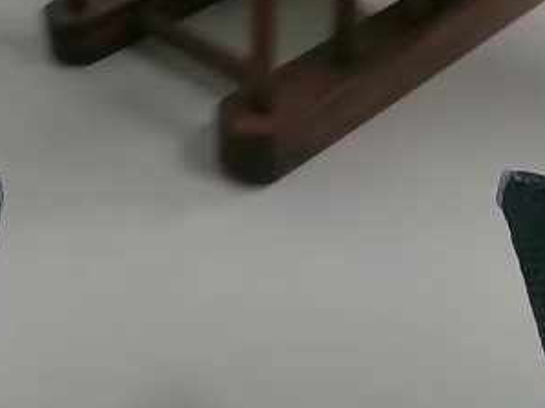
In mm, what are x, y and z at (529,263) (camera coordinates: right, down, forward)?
(34, 8, 103)

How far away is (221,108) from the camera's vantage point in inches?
8.78

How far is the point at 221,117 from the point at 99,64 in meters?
0.076

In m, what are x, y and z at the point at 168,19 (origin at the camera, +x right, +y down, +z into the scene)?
(-0.040, -0.071, 0.270)

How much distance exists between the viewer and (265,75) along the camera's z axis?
21.5cm

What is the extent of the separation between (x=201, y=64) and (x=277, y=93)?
5.5cm

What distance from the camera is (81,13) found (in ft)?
0.873

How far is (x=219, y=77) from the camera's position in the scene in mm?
268

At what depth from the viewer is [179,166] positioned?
0.229 m

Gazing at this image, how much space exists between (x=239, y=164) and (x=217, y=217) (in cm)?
1.9

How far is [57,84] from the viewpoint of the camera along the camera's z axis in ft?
0.851

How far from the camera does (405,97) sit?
26.3 cm

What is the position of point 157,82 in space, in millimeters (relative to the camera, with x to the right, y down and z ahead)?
(-43, -45, 263)

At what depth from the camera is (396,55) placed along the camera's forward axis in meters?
0.253

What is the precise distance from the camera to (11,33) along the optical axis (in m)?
0.284
